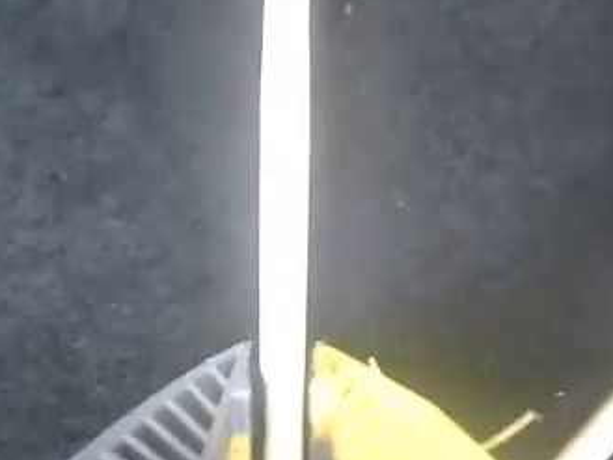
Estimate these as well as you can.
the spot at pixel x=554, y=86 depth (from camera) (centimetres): 12
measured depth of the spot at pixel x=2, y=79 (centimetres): 12
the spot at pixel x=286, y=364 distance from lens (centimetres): 12
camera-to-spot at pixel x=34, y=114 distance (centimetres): 12
